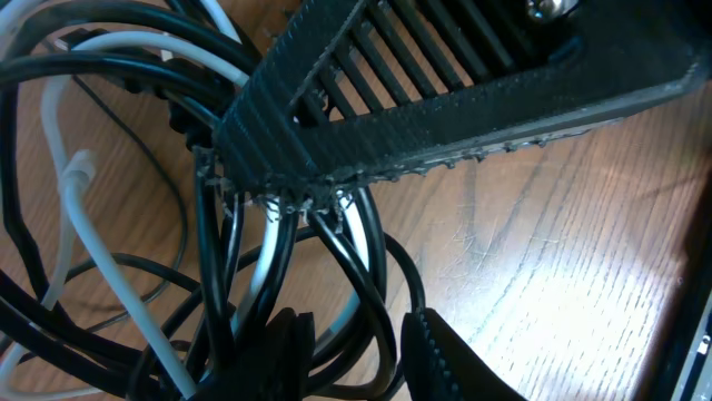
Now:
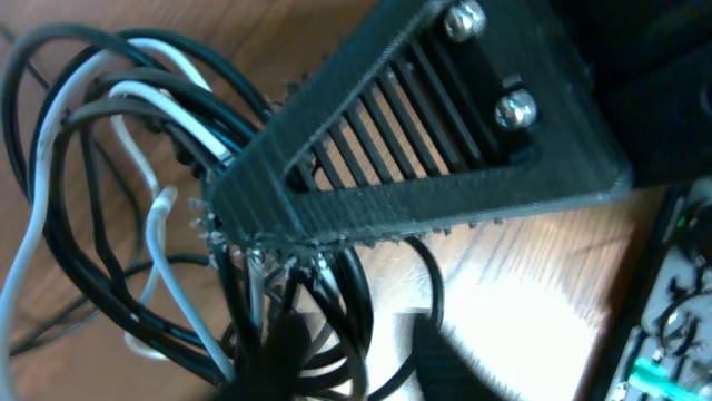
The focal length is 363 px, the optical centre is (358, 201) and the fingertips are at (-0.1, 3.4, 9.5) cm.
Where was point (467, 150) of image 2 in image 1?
[496, 58]
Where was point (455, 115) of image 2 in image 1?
[478, 18]
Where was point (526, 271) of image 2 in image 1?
[585, 222]
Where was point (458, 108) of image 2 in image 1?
[482, 9]
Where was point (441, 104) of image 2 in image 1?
[460, 7]
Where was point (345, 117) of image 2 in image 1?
[351, 43]
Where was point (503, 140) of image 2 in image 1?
[538, 42]
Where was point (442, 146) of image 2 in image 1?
[465, 57]
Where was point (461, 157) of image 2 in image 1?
[488, 67]
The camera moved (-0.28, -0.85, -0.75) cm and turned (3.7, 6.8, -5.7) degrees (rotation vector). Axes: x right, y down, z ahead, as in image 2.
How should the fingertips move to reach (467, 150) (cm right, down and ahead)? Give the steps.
In image 1: (496, 58)
Lens distortion: small
Without the rotation = (496, 58) rotated by (-3.7, -6.8, 5.7) degrees = (458, 101)
Shift in y = 101 - 150 = -49 px
Pixels from centre = 101 - 201 = -100 px
Depth = (focal length * move down - pixels from centre * move ahead) / shift = (363 * (-0.85) - (-100) * (-0.75)) / (-49) = (-308.55 - 75) / (-49) = -383.55 / (-49) = 7.8 cm
Right of the camera = (x - centre x) * depth / focal length = (467 - 358) * 7.8 / 363 = 2.3 cm
Down from the camera = (y - centre y) * depth / focal length = (150 - 201) * 7.8 / 363 = -1.1 cm
Offset = (right, down, depth) - fingertips = (2.3, -1.1, 7.8) - (-0.1, 3.4, 9.5) = (2.4, -4.5, -1.7) cm
Is that point where the fingertips would close? no
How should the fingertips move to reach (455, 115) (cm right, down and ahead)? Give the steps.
In image 1: (478, 18)
Lens distortion: small
Without the rotation = (478, 18) rotated by (-3.7, -6.8, 5.7) degrees = (444, 62)
Shift in y = 62 - 115 = -53 px
Pixels from centre = 62 - 201 = -139 px
Depth = (focal length * move down - pixels from centre * move ahead) / shift = (363 * (-0.85) - (-139) * (-0.75)) / (-53) = (-308.55 - 104.25) / (-53) = -412.8 / (-53) = 7.8 cm
Right of the camera = (x - centre x) * depth / focal length = (455 - 358) * 7.8 / 363 = 2.1 cm
Down from the camera = (y - centre y) * depth / focal length = (115 - 201) * 7.8 / 363 = -1.8 cm
Offset = (right, down, depth) - fingertips = (2.1, -1.8, 7.8) - (-0.1, 3.4, 9.5) = (2.2, -5.2, -1.7) cm
Is that point where the fingertips would close? no
